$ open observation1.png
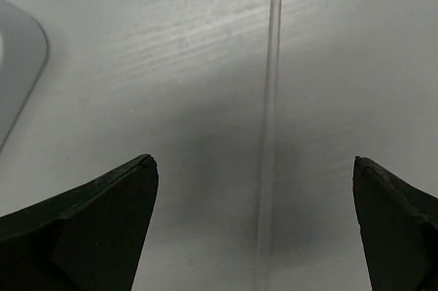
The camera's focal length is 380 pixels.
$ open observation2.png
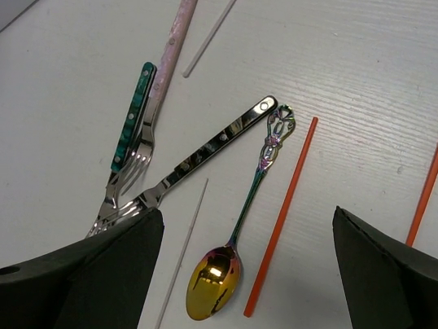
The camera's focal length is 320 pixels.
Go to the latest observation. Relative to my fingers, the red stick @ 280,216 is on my right.
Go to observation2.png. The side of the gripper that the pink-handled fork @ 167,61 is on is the left.
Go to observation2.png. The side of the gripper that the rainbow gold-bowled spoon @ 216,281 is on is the left.
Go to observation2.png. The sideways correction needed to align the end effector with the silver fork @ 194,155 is 2 inches left.
